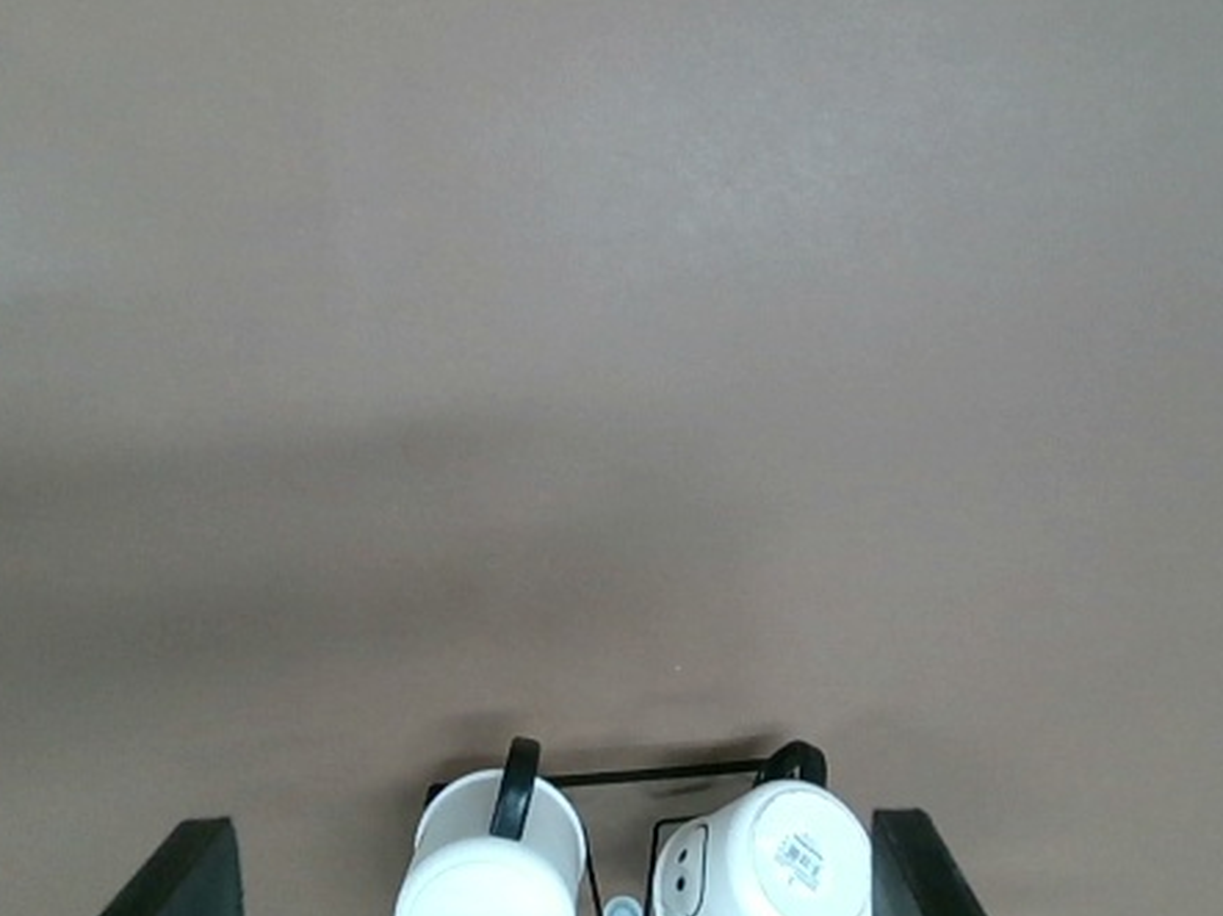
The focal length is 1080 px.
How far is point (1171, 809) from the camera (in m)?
0.674
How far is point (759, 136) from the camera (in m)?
0.595
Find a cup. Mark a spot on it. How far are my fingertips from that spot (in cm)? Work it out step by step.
Where the fingertips would meet: at (559, 831), depth ≈ 16.4 cm
Cup: at (485, 909), depth ≈ 50.4 cm
Forward = object depth - fingertip depth = 50.4 - 16.4 = 34.0 cm
Right of the fingertips ≈ -5.7 cm
Down from the fingertips ≈ 16.1 cm
Total distance = √(forward² + right² + down²) = √(34.0² + (-5.7)² + 16.1²) = 38.0 cm
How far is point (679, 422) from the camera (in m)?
0.620
